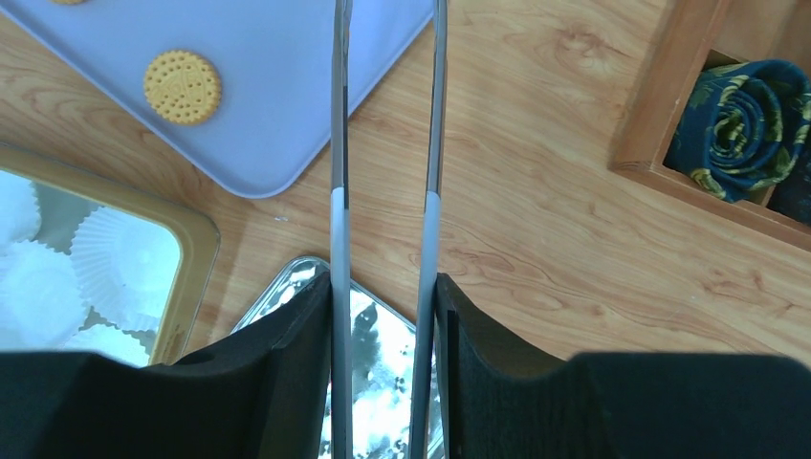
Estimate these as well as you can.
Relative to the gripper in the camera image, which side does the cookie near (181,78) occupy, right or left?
Left.
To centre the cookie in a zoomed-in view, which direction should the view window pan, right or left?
Left.
